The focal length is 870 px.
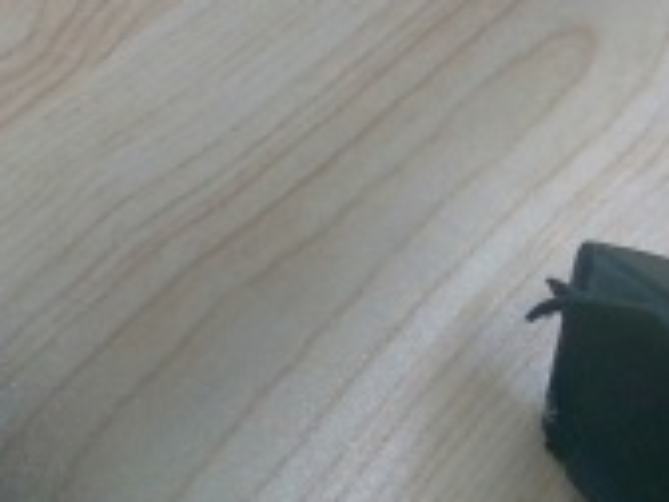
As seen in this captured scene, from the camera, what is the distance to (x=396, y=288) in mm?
118

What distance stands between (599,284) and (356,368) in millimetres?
33

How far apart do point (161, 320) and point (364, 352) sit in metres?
0.026

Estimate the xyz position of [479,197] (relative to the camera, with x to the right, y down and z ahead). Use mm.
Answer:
(19, -7, 127)

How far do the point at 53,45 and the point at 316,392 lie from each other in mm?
64

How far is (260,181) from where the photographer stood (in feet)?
0.398

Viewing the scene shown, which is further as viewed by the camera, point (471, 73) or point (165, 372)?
point (471, 73)

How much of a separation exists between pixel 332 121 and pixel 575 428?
2.11 inches

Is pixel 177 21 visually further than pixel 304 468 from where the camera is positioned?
Yes

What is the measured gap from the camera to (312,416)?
0.108 meters

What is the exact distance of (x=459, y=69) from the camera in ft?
0.447

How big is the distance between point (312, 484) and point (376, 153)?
4.8 centimetres

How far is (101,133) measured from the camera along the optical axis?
120mm

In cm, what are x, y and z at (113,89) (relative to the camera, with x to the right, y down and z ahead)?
(-3.2, -2.3, 12.3)

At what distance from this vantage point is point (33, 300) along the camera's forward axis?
0.350ft

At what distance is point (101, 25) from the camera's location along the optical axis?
128 millimetres

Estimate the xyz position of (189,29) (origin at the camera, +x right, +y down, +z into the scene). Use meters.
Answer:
(-0.022, -0.033, 0.131)

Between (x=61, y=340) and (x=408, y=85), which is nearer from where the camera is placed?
(x=61, y=340)

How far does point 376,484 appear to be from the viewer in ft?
0.346

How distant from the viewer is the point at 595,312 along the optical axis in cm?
9.0
